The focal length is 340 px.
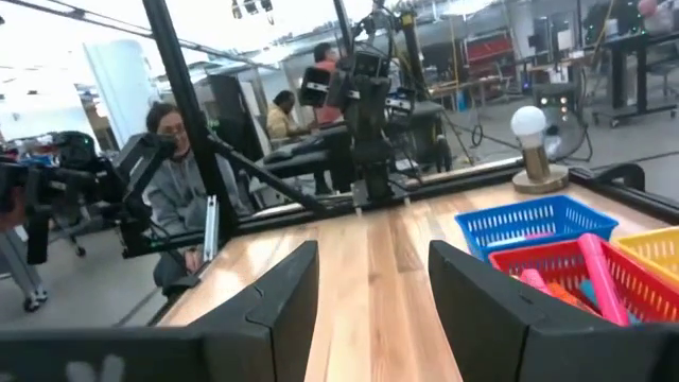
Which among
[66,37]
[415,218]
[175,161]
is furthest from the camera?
[66,37]

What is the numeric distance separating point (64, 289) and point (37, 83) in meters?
2.190

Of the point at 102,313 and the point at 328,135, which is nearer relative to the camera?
the point at 328,135

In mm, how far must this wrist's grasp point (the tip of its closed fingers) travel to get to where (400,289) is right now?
365

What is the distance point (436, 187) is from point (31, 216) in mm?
778

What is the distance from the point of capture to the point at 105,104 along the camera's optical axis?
360.9cm

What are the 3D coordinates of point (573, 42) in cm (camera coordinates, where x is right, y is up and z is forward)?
(296.0, 190.2, 432.7)

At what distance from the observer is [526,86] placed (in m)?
4.639

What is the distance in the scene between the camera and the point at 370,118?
57.2cm

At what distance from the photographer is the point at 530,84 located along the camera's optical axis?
4.619 m

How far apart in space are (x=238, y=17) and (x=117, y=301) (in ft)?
11.797

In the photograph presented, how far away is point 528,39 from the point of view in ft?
14.820

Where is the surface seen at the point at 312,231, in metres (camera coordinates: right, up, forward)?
(-0.059, -0.082, 0.726)

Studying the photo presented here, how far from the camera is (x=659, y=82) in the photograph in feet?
13.521

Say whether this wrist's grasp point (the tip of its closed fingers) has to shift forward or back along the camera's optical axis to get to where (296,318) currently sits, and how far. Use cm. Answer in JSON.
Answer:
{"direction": "back", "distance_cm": 3.4}

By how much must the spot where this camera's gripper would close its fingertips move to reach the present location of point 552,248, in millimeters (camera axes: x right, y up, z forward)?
(211, -40, 249)

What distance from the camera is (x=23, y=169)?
0.596m

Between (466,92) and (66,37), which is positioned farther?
(466,92)

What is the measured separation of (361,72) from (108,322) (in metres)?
2.548

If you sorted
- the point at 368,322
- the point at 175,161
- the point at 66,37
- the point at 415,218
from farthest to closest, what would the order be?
the point at 66,37 → the point at 175,161 → the point at 415,218 → the point at 368,322

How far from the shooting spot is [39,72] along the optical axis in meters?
3.571

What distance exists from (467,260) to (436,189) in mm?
689

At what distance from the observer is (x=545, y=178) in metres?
0.641

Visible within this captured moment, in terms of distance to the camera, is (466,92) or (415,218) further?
(466,92)

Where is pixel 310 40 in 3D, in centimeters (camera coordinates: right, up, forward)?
(-39.8, 200.4, 452.9)

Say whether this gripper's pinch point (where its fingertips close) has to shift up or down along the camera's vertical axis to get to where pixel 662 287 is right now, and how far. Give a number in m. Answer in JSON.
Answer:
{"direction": "down", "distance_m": 0.057}

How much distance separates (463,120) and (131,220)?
472.9cm
